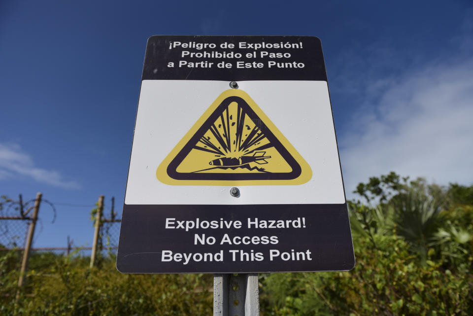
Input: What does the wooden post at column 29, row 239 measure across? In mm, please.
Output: I'd say 74 mm.
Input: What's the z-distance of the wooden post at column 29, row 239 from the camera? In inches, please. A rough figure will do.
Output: Around 178 in.
